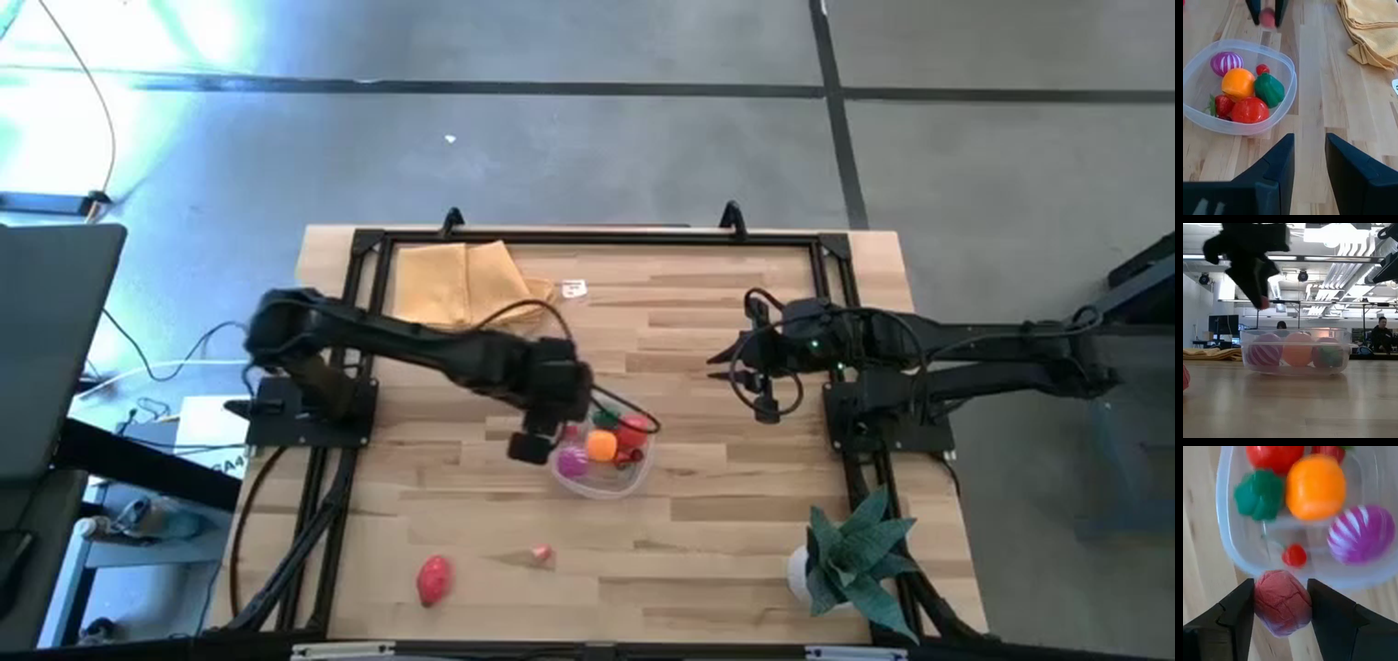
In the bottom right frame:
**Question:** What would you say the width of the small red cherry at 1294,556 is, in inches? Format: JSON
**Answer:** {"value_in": 1.0}

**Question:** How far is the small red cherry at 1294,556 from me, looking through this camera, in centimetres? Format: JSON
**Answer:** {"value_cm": 19.9}

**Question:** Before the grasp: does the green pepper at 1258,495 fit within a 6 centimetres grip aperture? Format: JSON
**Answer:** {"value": true}

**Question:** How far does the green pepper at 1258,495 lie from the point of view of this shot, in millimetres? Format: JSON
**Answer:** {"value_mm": 157}

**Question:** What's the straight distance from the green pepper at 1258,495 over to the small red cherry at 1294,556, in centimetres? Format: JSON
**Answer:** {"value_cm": 7.4}

